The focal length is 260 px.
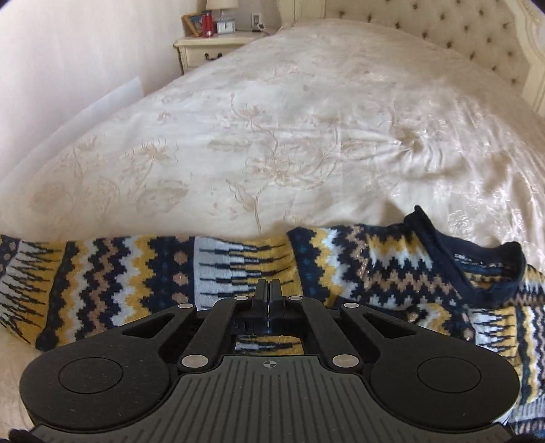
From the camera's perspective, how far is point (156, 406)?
0.134 feet

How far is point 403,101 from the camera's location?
491 millimetres

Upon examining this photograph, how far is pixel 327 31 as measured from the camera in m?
0.879

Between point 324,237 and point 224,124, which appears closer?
point 324,237

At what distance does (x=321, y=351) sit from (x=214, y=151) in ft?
0.953

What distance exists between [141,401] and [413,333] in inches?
3.30

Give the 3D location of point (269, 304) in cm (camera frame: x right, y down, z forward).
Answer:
(-0.1, 3.6, 10.8)

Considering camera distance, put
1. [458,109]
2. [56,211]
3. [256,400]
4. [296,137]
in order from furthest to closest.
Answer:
[458,109] → [296,137] → [56,211] → [256,400]

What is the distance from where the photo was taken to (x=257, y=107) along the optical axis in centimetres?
39.8

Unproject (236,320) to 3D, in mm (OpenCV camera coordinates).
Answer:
(-15, 40, 98)

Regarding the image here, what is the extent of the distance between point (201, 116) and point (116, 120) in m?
0.150

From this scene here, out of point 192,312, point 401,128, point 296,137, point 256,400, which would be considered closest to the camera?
point 256,400

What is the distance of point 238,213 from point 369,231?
0.438 feet

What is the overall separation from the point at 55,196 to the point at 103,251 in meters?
0.141

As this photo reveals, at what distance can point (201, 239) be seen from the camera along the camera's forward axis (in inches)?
8.49

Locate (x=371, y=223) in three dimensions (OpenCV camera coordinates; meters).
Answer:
(0.105, 0.002, 0.257)

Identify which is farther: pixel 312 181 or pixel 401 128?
pixel 401 128

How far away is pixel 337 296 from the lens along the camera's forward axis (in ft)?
0.657

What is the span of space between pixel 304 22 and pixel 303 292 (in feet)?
4.388

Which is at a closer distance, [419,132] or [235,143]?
[235,143]

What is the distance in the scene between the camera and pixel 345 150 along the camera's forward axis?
1.107ft

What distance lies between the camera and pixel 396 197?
0.919 ft

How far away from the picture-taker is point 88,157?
0.280 m
